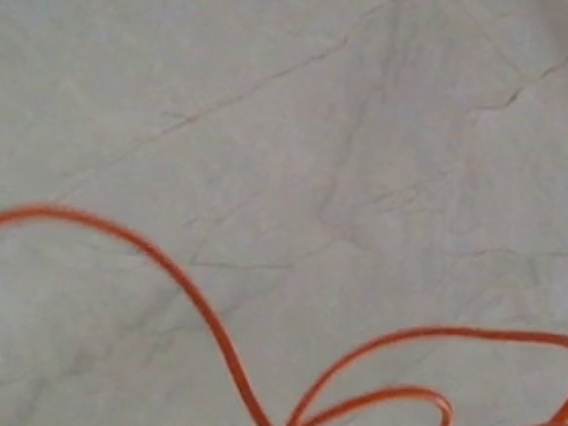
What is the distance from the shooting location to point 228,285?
223mm

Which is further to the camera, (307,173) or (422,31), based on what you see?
(422,31)

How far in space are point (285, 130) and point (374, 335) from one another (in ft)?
0.223

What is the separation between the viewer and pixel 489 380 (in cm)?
26.3

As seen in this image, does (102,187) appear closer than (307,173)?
Yes

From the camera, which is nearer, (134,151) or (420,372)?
(134,151)

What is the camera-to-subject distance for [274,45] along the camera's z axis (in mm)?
240

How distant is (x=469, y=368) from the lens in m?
0.259

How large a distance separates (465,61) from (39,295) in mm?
161

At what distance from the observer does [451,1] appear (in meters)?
0.275

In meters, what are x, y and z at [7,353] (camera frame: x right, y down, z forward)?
(-0.065, 0.033, 0.195)

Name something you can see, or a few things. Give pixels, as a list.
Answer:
- orange cable (35, 211)

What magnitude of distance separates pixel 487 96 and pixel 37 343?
0.170m

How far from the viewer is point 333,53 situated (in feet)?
0.817

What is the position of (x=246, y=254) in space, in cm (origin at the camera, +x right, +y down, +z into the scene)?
(-1.0, 1.2, 22.7)

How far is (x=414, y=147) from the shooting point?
25.9cm

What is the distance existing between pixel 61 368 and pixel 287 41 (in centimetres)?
11.3

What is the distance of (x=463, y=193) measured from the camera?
0.267 m
